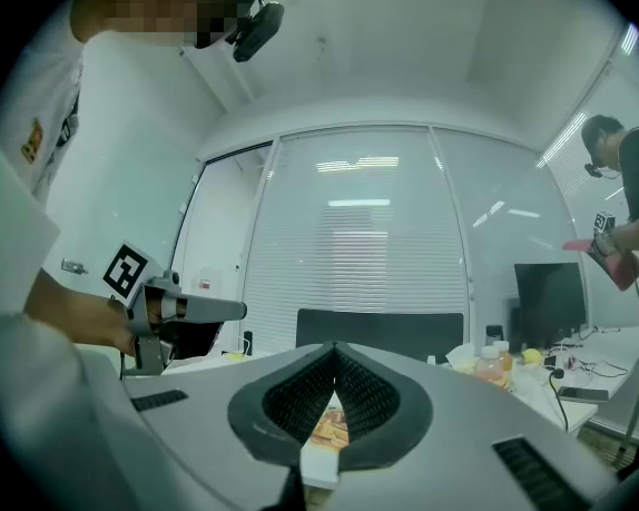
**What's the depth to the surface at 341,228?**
Along the camera's viewing axis, the surface at 341,228 is 936 mm out.

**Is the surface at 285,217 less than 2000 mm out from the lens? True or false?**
true

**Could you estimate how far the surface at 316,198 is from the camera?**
The camera is separated from the surface at 316,198 by 1043 mm.

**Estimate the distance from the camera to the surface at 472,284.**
Looking through the camera, the surface at 472,284 is about 658 mm away.

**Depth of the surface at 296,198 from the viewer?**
The surface at 296,198 sits 1080 mm from the camera.

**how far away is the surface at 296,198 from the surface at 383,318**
distance from the surface at 383,318 to the surface at 296,198 is roughly 885 mm

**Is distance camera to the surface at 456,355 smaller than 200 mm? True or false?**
false

